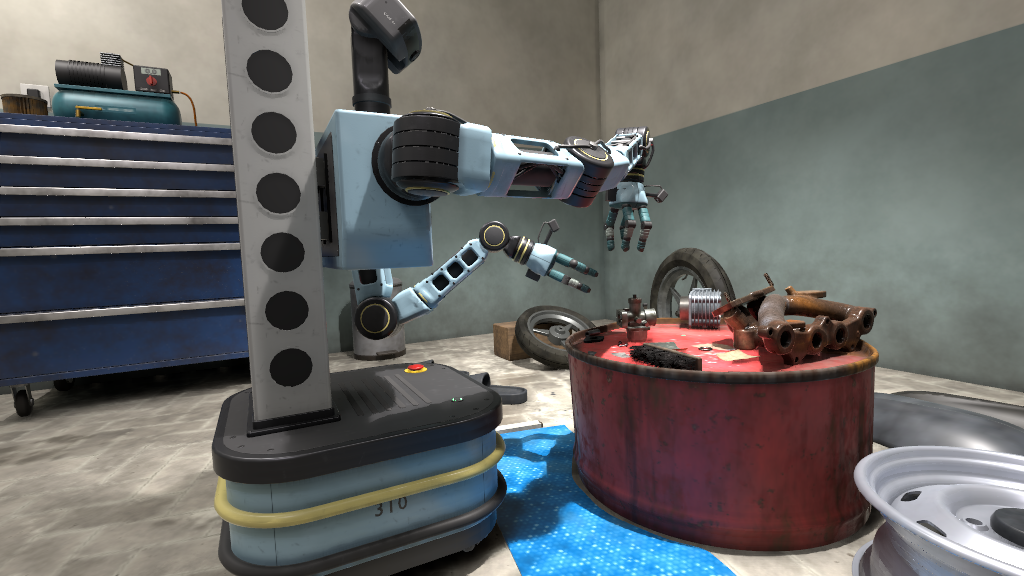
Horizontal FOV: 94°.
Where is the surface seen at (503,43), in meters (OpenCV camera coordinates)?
(-0.049, -1.421, 2.793)

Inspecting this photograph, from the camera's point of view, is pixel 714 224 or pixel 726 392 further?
pixel 714 224

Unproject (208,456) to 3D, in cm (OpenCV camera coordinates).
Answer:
(-77.0, 42.7, 121.8)

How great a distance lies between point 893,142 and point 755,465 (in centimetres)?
159.7

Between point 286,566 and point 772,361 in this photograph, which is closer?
point 286,566

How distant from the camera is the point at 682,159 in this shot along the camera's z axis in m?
2.572

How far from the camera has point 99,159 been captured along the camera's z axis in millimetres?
1559

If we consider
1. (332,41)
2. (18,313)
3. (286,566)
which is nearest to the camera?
(286,566)

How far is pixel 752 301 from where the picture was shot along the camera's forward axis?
1.046 meters

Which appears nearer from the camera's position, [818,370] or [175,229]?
[818,370]

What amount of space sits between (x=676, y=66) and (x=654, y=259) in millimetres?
1045

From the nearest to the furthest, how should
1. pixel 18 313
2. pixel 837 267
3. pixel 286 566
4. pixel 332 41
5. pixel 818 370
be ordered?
pixel 286 566 → pixel 818 370 → pixel 18 313 → pixel 837 267 → pixel 332 41

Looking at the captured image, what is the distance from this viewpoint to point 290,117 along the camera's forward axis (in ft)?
2.243

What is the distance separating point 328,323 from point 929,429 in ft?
7.570

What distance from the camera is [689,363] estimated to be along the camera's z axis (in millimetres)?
806

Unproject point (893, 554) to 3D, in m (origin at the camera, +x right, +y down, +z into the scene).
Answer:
(0.515, 0.360, 0.649)

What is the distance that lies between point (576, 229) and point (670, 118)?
0.854 m

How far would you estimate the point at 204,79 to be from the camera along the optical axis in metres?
2.133

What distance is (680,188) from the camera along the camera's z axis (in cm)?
259.8

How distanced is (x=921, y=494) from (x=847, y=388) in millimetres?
165

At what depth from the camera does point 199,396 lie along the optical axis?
175.9 centimetres

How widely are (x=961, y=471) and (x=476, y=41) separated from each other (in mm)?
2737

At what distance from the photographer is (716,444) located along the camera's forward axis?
0.764 m
